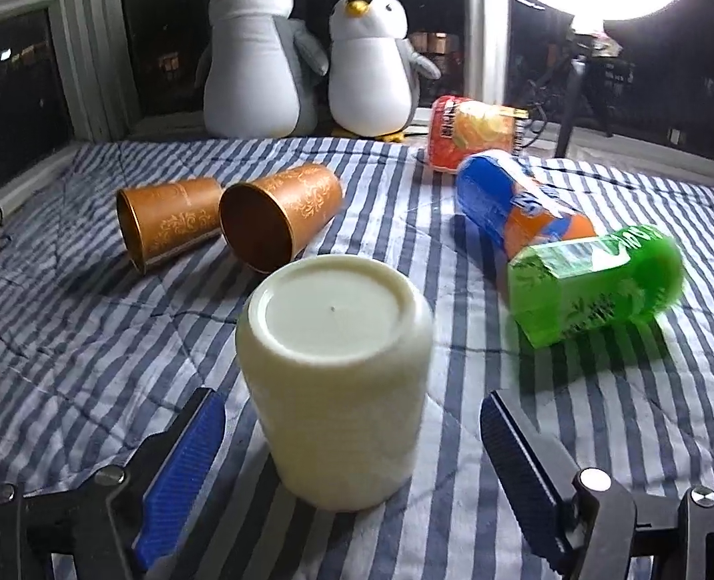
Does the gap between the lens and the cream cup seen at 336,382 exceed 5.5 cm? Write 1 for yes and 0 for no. 1
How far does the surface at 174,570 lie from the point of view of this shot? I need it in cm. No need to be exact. Close to 14 cm.
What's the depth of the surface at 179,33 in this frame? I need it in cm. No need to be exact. I'd estimate 59 cm.
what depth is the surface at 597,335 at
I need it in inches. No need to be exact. Estimated at 9 in.
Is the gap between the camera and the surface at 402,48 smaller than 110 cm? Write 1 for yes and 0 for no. 1
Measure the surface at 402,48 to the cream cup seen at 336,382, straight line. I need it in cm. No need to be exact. Somewhere around 49 cm.
